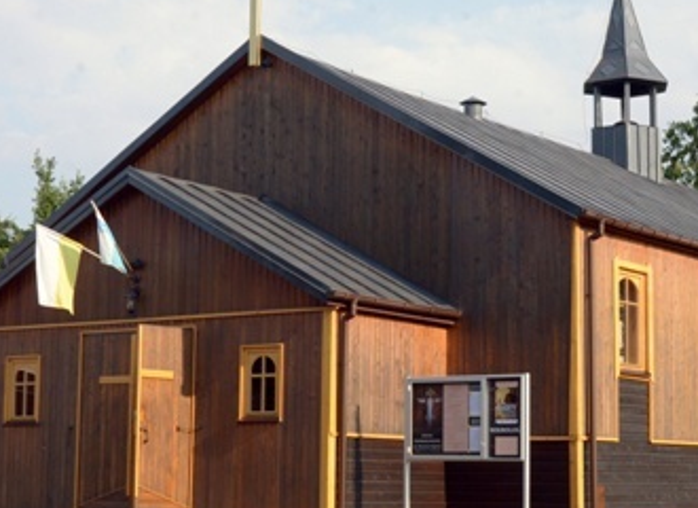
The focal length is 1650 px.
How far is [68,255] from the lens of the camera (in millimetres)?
22529

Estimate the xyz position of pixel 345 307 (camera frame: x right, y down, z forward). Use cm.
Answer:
(-4, 69, 2106)

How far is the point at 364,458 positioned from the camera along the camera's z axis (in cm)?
2115

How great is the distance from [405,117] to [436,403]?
551 cm

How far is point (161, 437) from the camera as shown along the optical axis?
71.0 ft

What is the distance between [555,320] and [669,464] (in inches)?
130

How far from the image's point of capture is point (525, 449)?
19164mm

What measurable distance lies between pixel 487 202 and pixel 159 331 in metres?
4.91

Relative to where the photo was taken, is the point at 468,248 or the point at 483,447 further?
the point at 468,248

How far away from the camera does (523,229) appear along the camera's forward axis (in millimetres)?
22682

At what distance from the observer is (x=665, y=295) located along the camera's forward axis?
79.5 ft

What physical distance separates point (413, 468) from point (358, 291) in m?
2.71

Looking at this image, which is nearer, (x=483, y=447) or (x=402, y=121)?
(x=483, y=447)

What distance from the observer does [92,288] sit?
23.5 m

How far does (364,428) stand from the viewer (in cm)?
2116

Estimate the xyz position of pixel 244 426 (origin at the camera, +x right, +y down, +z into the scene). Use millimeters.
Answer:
(-1362, 2245, 21607)

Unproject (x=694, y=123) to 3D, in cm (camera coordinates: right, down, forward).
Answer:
(1055, -397, 5014)

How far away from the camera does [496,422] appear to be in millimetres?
19471

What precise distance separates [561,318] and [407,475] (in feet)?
11.2

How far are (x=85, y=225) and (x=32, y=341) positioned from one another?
1833 millimetres
